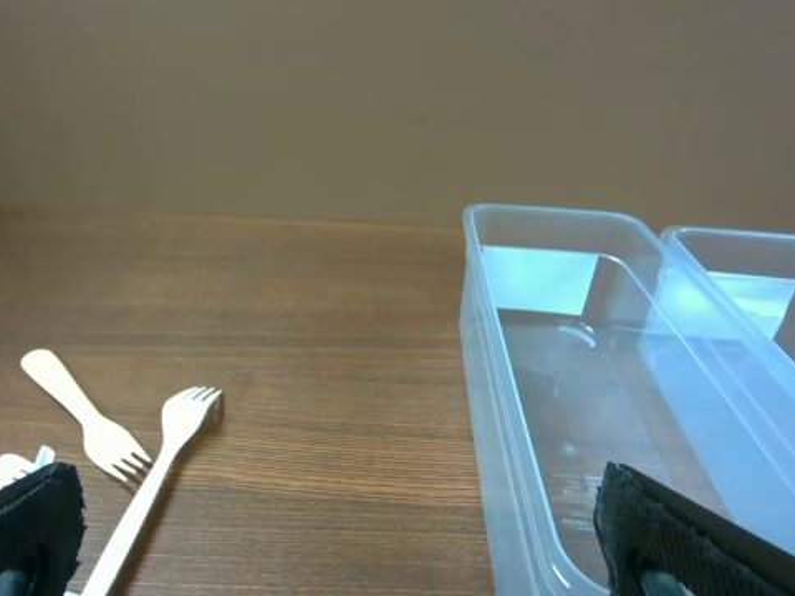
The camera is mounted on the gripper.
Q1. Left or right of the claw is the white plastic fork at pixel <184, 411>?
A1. Left

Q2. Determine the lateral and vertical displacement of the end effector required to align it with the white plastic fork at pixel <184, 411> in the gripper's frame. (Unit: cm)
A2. 9.8cm to the left, then 13.6cm down

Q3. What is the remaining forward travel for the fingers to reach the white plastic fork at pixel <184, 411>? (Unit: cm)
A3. About 19.6cm

